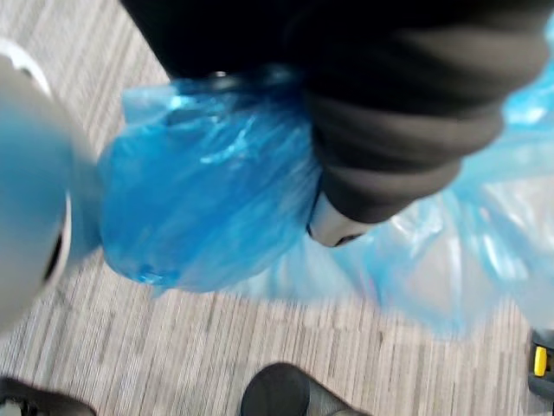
By my estimate, point (x=278, y=91) is 2.6 in from the camera.
Point (x=86, y=188) appears at a camera distance of 4.9 in.
Point (x=473, y=374) sits 40.4 in from the camera.
Along the depth axis, point (x=149, y=401) lies beyond point (x=199, y=92) by 17.8 in.
Of point (x=50, y=321) and point (x=345, y=313), the one in front from the camera's view is point (x=50, y=321).
The segment joining point (x=149, y=401) and point (x=50, y=321) has a length of 9.4 in.
